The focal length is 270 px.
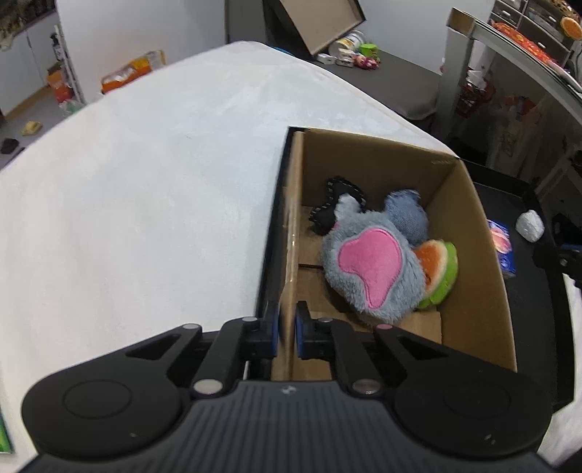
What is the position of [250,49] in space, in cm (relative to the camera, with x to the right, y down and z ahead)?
(-8.6, -45.5, 51.4)

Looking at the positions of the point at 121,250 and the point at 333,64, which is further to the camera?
the point at 333,64

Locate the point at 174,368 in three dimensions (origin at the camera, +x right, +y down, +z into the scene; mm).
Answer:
(-33, 36, 67)

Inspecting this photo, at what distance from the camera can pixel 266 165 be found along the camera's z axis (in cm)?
31.7

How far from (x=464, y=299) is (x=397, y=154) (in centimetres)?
13.9

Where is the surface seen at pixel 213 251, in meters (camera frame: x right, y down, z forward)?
(-0.071, 0.008, 0.254)

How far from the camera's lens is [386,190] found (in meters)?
0.251

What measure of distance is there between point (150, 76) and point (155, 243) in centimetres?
44.6

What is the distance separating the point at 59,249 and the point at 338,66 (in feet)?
2.310

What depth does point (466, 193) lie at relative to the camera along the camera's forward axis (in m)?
0.197

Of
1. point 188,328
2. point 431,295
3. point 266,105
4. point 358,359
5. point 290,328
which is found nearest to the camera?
point 358,359

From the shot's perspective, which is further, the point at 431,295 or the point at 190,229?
the point at 190,229

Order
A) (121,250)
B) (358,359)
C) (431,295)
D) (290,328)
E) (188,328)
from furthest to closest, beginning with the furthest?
1. (121,250)
2. (431,295)
3. (290,328)
4. (188,328)
5. (358,359)

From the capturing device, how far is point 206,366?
0.224 feet

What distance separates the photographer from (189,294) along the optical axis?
0.230 m

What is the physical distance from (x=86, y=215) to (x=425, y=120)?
0.646 m

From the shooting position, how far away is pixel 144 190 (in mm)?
290

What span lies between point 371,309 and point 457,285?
98mm

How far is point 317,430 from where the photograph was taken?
0.045 metres

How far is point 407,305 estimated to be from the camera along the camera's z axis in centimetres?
17.4

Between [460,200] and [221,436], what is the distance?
24.6cm

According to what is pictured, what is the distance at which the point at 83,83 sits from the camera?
888mm

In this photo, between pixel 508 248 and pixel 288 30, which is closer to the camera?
pixel 508 248
